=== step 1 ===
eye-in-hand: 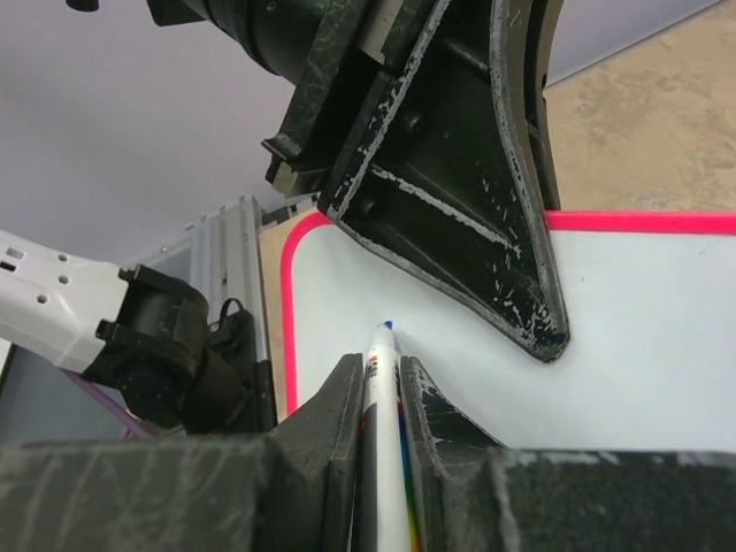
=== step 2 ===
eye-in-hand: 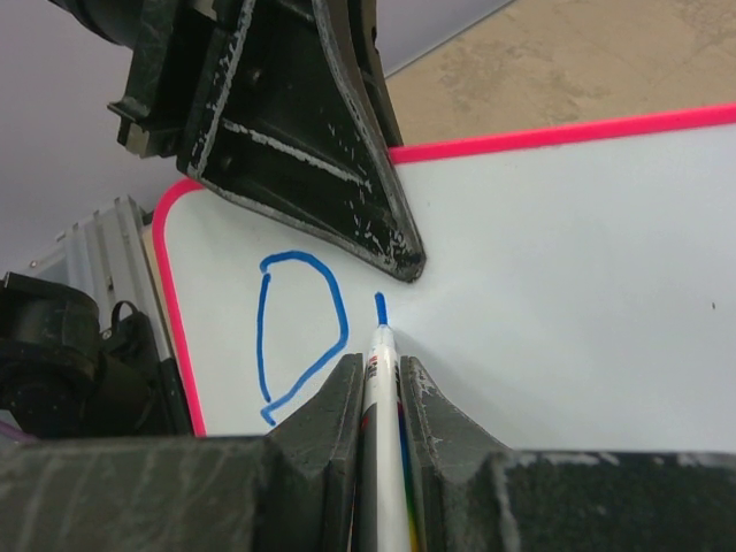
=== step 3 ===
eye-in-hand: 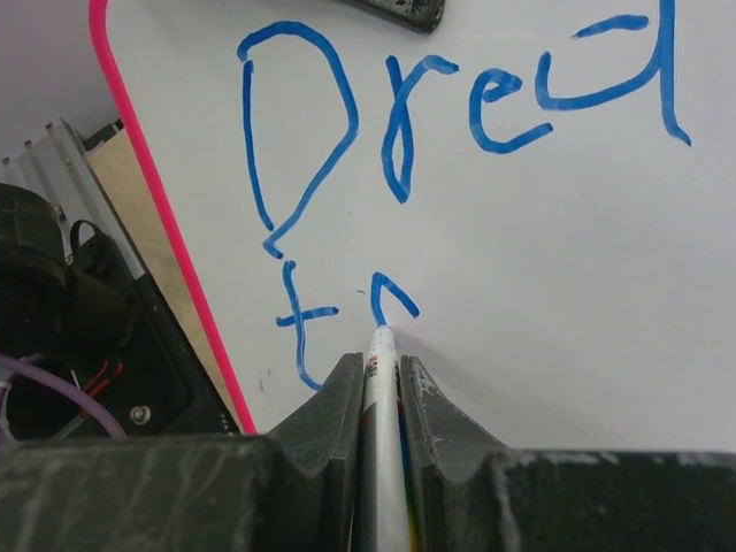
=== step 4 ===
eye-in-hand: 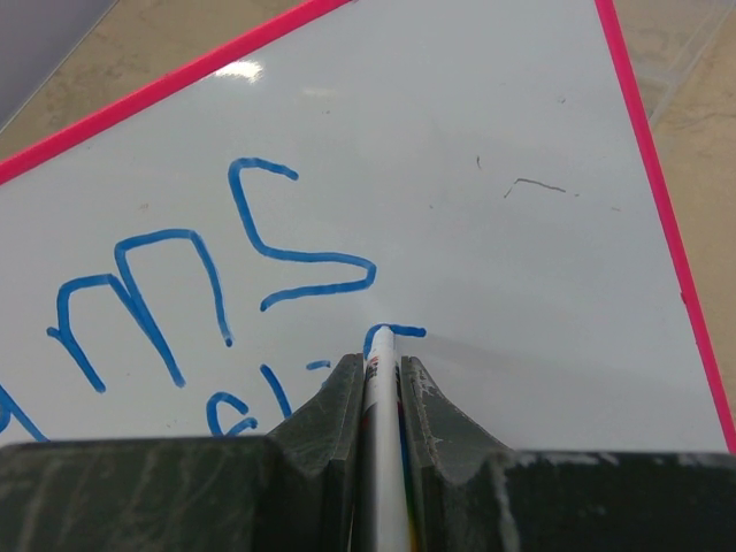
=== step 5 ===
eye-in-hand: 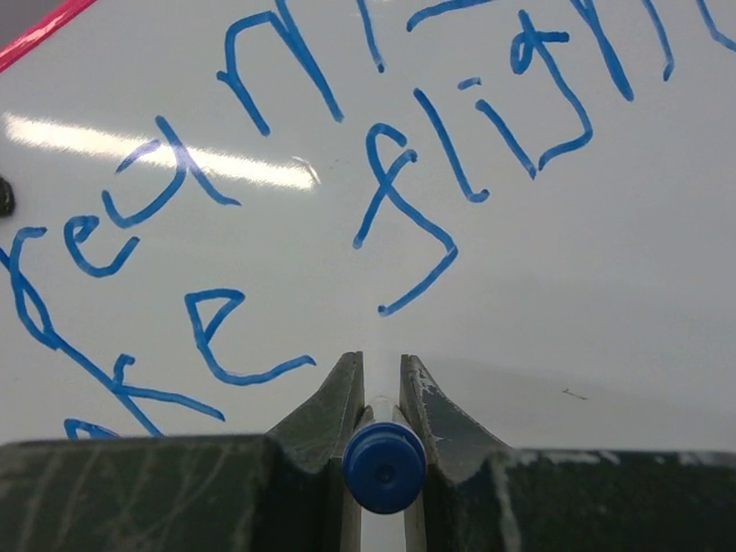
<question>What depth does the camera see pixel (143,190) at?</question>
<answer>About 18.8 centimetres</answer>
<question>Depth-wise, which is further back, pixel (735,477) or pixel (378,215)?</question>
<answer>Pixel (378,215)</answer>
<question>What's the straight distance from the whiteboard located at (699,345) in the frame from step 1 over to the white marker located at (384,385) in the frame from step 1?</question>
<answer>About 8.5 centimetres</answer>
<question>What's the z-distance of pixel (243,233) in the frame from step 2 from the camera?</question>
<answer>About 19.3 centimetres</answer>
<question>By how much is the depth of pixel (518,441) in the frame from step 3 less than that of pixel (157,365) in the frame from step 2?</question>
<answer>26.5 centimetres</answer>
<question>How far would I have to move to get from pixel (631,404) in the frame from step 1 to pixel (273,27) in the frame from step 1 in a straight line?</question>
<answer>About 15.3 centimetres</answer>
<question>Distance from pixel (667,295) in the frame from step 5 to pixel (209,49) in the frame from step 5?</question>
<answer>About 19.7 centimetres</answer>
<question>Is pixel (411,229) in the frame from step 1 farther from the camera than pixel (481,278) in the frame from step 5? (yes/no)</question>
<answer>No</answer>
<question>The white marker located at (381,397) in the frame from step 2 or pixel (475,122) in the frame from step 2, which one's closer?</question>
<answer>The white marker located at (381,397) in the frame from step 2</answer>
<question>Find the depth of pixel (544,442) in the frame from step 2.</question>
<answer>About 17.1 centimetres</answer>
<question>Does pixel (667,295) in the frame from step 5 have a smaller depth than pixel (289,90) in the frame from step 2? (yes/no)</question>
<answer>No</answer>
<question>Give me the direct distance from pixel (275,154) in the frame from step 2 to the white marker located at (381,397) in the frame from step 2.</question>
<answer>About 9.0 centimetres</answer>
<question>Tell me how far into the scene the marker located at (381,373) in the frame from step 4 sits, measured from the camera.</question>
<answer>About 13.1 centimetres</answer>
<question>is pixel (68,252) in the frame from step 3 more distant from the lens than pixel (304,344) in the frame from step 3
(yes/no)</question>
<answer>Yes</answer>
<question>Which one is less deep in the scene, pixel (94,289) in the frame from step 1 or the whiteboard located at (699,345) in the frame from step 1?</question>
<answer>The whiteboard located at (699,345) in the frame from step 1</answer>
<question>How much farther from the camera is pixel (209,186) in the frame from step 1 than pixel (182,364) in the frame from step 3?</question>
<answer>26.0 centimetres</answer>
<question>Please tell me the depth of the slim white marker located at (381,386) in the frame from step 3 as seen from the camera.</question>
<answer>About 11.8 centimetres</answer>
